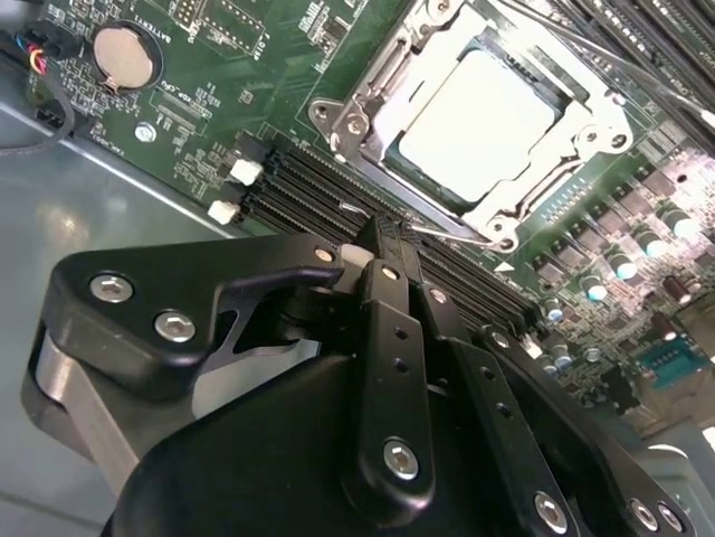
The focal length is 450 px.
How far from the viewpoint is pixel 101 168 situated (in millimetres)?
171

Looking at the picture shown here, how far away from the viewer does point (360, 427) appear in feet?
0.213

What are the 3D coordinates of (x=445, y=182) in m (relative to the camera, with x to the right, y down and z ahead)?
(0.034, -0.031, 0.166)

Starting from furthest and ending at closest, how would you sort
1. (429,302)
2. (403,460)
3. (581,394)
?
(581,394), (429,302), (403,460)

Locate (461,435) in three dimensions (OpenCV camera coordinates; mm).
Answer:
(20, 31, 82)

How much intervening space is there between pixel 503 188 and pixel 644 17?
0.219 feet

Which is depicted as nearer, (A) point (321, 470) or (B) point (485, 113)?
(A) point (321, 470)

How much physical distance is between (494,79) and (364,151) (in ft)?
0.163

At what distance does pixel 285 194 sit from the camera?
0.592 ft

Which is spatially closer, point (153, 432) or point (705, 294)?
point (153, 432)

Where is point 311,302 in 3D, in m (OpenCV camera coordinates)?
(-0.011, 0.009, 0.108)

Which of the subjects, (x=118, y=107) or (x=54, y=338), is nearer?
(x=54, y=338)

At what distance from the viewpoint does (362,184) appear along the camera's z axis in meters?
0.177

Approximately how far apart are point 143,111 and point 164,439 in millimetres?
146

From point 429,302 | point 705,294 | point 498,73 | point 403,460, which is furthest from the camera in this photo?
point 705,294

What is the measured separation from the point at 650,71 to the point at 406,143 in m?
0.084

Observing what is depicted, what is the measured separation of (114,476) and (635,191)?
182mm

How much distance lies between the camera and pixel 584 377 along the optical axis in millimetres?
234

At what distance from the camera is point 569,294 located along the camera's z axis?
20.3 centimetres

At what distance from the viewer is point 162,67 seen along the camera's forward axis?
157 millimetres

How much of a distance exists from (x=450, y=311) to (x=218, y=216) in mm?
98

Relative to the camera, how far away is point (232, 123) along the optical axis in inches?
6.58

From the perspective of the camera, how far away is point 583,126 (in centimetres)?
15.4
